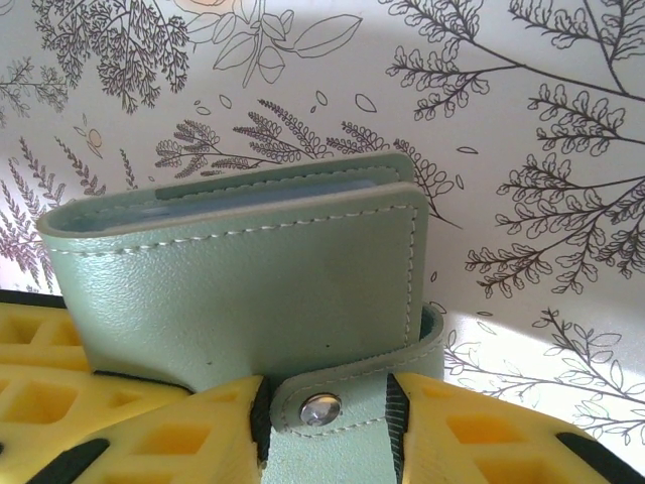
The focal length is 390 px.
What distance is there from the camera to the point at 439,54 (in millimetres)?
93

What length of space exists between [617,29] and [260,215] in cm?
7.9

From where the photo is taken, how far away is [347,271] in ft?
0.253

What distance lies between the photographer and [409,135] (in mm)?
102

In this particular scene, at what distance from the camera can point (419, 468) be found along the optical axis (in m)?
0.067

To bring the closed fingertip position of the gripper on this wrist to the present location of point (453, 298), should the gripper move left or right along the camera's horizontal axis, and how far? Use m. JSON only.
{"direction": "right", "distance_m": 0.035}

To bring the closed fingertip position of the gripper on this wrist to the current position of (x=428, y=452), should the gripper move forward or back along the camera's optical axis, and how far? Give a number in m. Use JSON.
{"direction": "back", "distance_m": 0.031}

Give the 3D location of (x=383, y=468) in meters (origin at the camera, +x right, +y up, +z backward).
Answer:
(0.015, -0.059, -0.101)

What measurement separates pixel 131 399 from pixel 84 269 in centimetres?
3.1

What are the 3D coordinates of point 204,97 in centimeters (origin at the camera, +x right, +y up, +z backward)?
(-4.0, 4.7, -12.8)

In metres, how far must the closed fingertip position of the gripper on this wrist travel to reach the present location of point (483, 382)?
0.050

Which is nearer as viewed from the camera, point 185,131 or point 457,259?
point 457,259

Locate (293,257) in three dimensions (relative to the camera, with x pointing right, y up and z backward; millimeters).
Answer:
(-6, -3, -74)

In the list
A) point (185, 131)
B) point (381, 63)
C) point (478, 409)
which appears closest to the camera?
point (478, 409)

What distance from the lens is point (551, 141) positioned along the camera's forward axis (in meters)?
0.088

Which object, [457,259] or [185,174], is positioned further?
[185,174]

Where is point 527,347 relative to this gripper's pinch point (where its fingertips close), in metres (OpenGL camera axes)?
(0.053, 0.007, -0.011)

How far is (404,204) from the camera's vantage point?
0.236 ft

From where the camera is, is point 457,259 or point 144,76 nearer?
point 457,259

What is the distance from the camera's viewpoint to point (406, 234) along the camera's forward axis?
75mm

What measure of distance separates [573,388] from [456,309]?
0.117ft

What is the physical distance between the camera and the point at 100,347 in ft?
0.265

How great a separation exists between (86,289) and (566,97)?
106 millimetres

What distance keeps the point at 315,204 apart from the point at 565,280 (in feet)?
0.222

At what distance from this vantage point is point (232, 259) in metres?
0.073

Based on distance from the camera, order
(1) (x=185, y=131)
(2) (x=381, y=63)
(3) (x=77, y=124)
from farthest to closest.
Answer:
(3) (x=77, y=124) > (1) (x=185, y=131) > (2) (x=381, y=63)

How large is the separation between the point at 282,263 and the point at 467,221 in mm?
53
